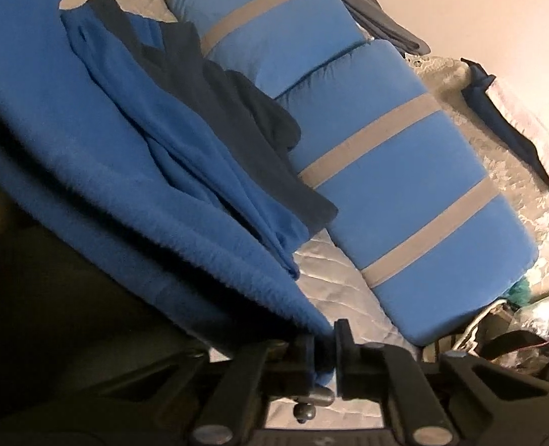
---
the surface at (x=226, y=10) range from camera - 72.8 centimeters
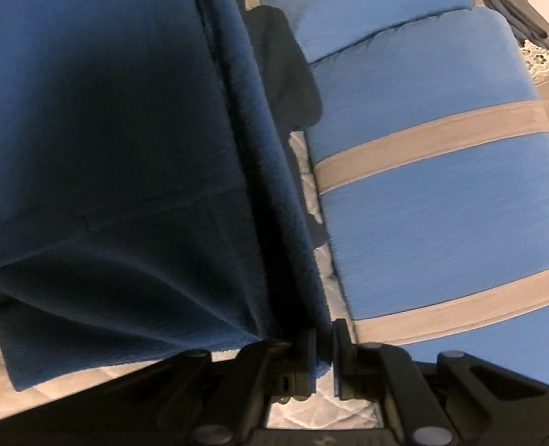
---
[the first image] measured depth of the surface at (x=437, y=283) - 66.1 centimeters
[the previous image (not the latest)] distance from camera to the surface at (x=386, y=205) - 68.2 centimeters
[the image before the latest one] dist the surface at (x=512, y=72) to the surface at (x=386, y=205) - 59.0 centimeters
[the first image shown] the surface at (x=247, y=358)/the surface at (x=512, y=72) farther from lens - the surface at (x=512, y=72)
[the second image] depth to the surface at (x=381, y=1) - 46.6 centimeters
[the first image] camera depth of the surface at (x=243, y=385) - 7.4 centimeters
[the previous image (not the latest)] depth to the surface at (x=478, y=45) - 84.6 centimeters
